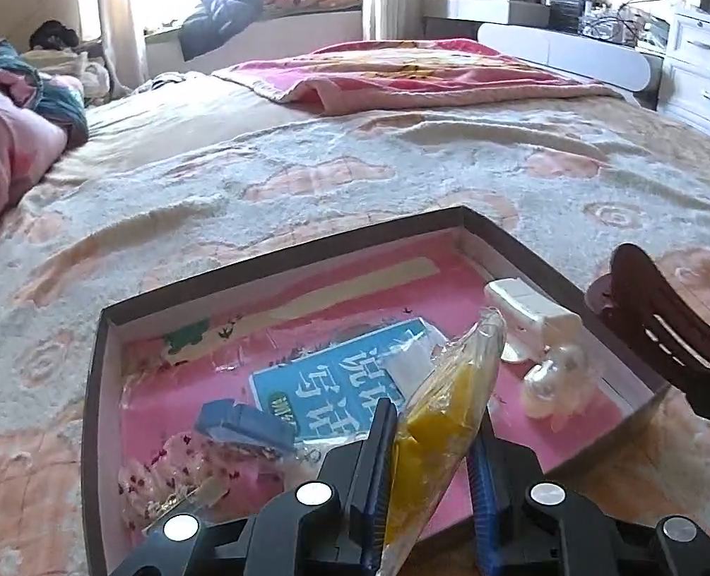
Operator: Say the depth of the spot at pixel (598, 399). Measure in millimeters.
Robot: about 223 millimeters
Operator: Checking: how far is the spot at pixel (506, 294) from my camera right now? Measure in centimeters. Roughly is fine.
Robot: about 26 centimeters
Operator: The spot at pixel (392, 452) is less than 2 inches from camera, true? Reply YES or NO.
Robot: NO
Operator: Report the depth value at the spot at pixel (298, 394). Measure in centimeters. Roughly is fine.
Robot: about 25 centimeters
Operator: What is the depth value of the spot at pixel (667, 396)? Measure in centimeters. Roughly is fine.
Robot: about 21 centimeters
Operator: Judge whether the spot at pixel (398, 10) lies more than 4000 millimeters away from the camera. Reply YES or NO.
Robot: NO
